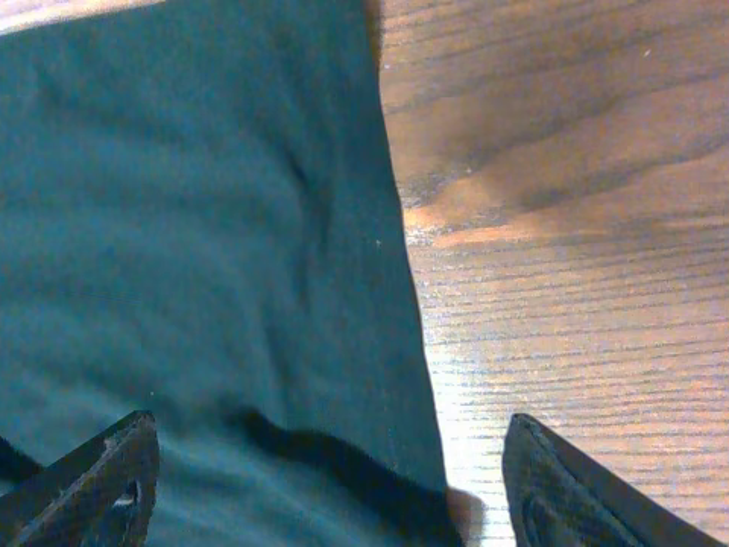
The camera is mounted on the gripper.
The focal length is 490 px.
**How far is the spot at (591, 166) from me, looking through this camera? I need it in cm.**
17.9

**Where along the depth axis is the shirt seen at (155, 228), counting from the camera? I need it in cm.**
21.5

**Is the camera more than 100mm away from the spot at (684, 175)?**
Yes.

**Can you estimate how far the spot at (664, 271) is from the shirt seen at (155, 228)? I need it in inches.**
7.9

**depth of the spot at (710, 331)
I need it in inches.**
6.9

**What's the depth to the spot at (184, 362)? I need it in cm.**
21.5

